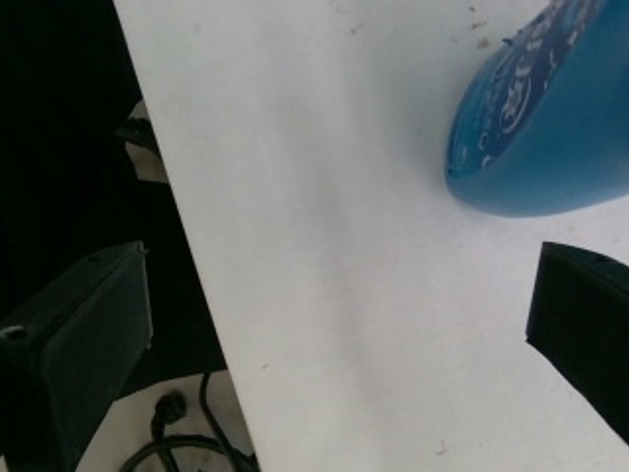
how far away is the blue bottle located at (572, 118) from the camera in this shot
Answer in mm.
120 mm.
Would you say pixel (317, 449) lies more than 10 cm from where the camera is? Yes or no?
Yes.
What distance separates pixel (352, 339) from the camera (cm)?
Close to 23.6 cm.
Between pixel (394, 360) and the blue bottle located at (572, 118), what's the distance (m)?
0.156 m or so.
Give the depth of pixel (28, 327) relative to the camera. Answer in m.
It's roughly 0.061 m from the lens.
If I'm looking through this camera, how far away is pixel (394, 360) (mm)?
236 mm.
